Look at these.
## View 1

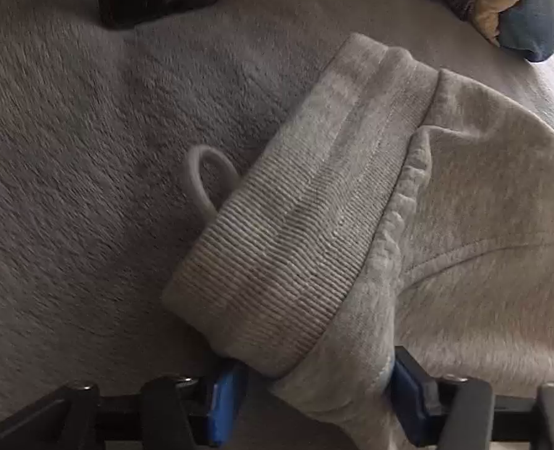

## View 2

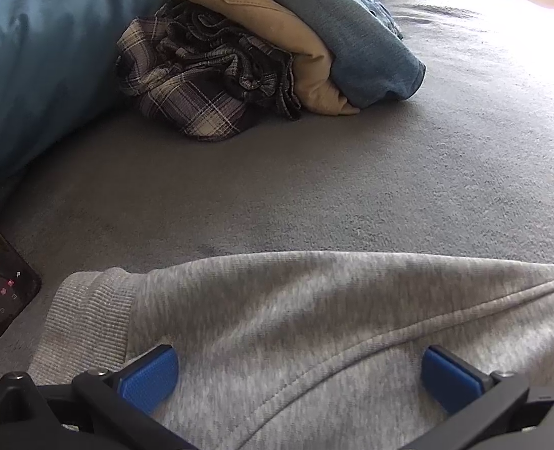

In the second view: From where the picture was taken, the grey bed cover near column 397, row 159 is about 25.3 centimetres away.
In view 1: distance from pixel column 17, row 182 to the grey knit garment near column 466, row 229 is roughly 15.1 centimetres
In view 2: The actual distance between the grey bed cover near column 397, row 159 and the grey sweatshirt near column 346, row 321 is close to 14.4 centimetres.
